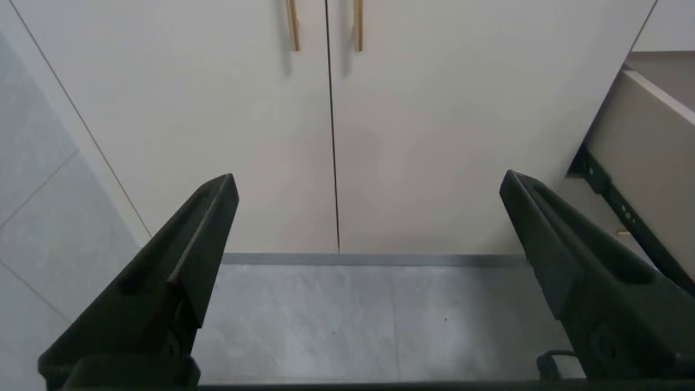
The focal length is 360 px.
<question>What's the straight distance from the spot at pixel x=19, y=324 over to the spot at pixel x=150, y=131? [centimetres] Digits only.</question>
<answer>32.9</answer>
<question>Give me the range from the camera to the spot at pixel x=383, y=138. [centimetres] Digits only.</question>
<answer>57.6</answer>
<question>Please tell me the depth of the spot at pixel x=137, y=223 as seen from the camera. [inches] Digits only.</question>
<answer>27.6</answer>
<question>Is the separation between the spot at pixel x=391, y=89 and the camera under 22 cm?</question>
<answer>no</answer>
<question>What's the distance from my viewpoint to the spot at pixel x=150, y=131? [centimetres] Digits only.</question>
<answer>56.4</answer>
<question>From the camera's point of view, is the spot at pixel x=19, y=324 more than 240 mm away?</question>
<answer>yes</answer>
